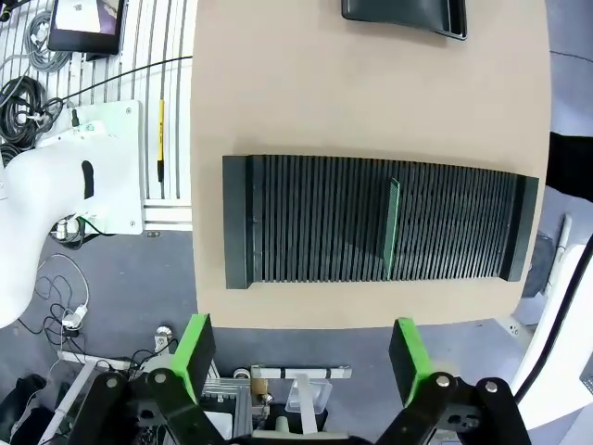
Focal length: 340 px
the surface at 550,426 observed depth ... 2.06 metres
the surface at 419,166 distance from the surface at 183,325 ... 1.41 metres
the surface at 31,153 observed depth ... 0.32 metres
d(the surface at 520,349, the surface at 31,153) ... 2.53 metres
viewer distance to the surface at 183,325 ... 1.52 metres
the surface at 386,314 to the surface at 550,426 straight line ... 3.24 metres
